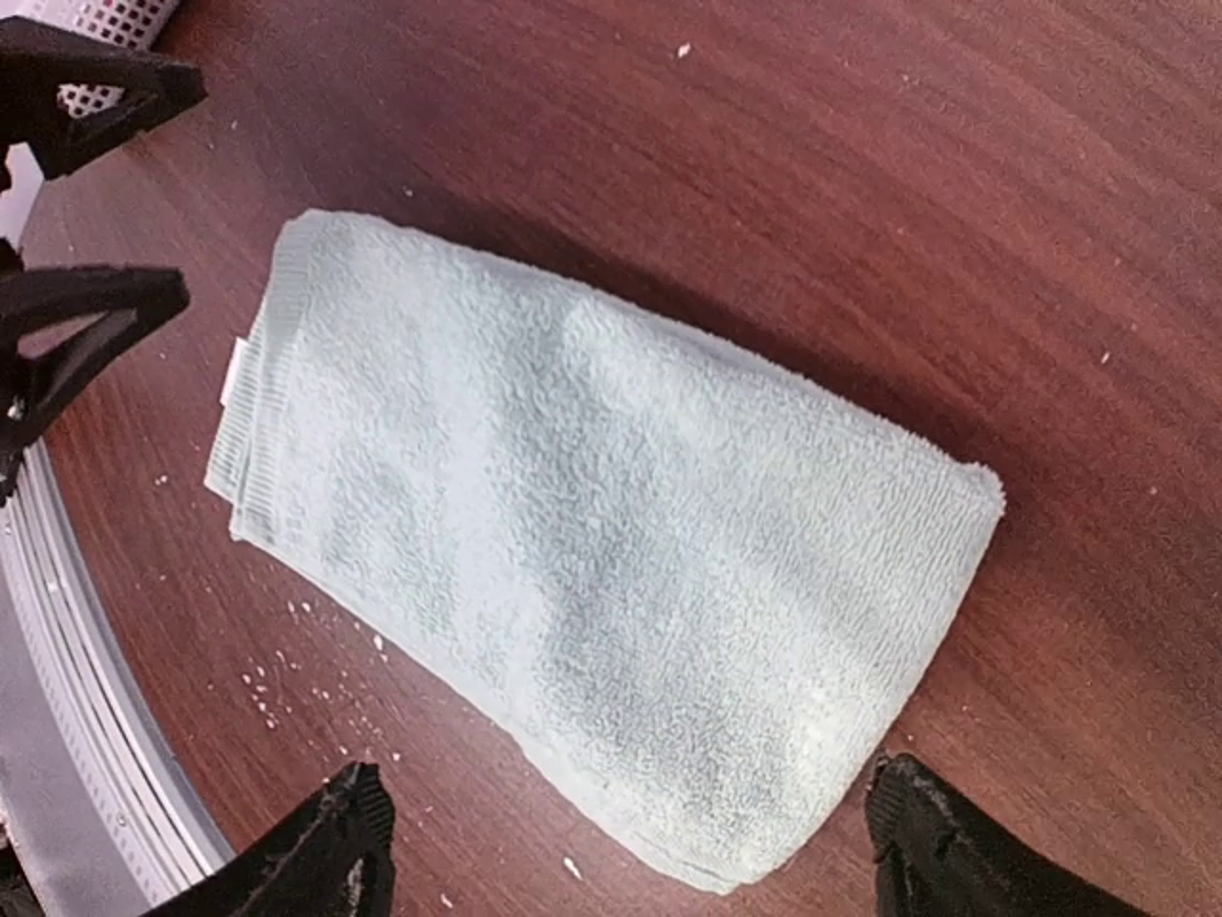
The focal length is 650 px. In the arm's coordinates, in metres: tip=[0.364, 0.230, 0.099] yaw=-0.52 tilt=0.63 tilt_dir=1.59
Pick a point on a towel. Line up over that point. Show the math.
Towel: pixel (680, 564)
Where the gripper would land: (722, 700)
Gap right in the image ≈ -0.010 m
Gap up in the image ≈ 0.035 m
Image right, in the arm's axes = (cos(yaw), sin(yaw)) = (cos(-0.52), sin(-0.52)) = (0.868, -0.497)
Image up, in the arm's axes = (-sin(yaw), cos(yaw)) = (0.497, 0.868)
Move = gap right × image right + gap up × image up = -0.010 × (0.868, -0.497) + 0.035 × (0.497, 0.868) = (0.009, 0.035) m
New position = tip + move = (0.364, 0.230) + (0.009, 0.035) = (0.373, 0.265) m
Distance to move = √(0.009² + 0.035²) = 0.036 m
Lined up before the move (within 0.02 m)? 0.036 ≥ 0.02, so no
